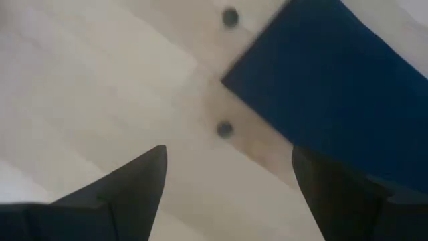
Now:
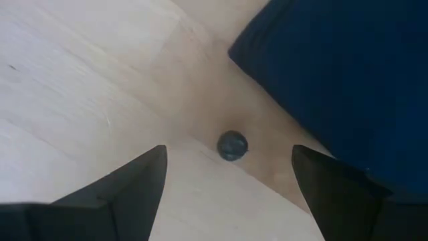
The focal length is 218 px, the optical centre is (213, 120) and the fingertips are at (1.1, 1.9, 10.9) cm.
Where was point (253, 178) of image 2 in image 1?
[238, 151]
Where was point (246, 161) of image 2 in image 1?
[233, 140]
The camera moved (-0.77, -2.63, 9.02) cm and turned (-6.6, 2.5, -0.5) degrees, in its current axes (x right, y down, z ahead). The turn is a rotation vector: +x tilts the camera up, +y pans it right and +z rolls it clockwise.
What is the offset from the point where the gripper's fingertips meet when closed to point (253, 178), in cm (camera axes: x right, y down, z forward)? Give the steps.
Same point in image 1: (238, 151)
Lens distortion: small
Corrected for the turn = (238, 151) rotated by (6.6, -2.5, 0.5) degrees = (228, 126)
Parallax in y = 126 - 178 = -52 px
Pixels from centre = 126 - 120 = 6 px
Depth = (focal length · move down - pixels from centre · move ahead) / parallax = (218 · (-2.63) - 6 · 9.02) / (-52) = (-573.34 - 54.12) / (-52) = -627.46 / (-52) = 12.1 cm
Right of the camera = (x - centre x) · depth / focal length = (253 - 213) · 12.1 / 218 = 2.2 cm
Down from the camera = (y - centre y) · depth / focal length = (178 - 120) · 12.1 / 218 = 3.2 cm
From the fingertips = (right, down, depth) - fingertips = (2.2, 3.2, 12.1) - (1.1, 1.9, 10.9) = (1.1, 1.3, 1.2) cm
Is that point where the fingertips would close? maybe
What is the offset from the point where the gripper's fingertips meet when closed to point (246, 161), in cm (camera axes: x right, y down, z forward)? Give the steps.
Same point in image 1: (233, 140)
Lens distortion: small
Corrected for the turn = (233, 140) rotated by (6.6, -2.5, 0.5) degrees = (223, 115)
Parallax in y = 115 - 161 = -46 px
Pixels from centre = 115 - 120 = -5 px
Depth = (focal length · move down - pixels from centre · move ahead) / parallax = (218 · (-2.63) - (-5) · 9.02) / (-46) = (-573.34 - (-45.1)) / (-46) = -528.24 / (-46) = 11.5 cm
Right of the camera = (x - centre x) · depth / focal length = (246 - 213) · 11.5 / 218 = 1.7 cm
Down from the camera = (y - centre y) · depth / focal length = (161 - 120) · 11.5 / 218 = 2.2 cm
From the fingertips = (right, down, depth) - fingertips = (1.7, 2.2, 11.5) - (1.1, 1.9, 10.9) = (0.6, 0.3, 0.6) cm
Is that point where the fingertips would close? yes
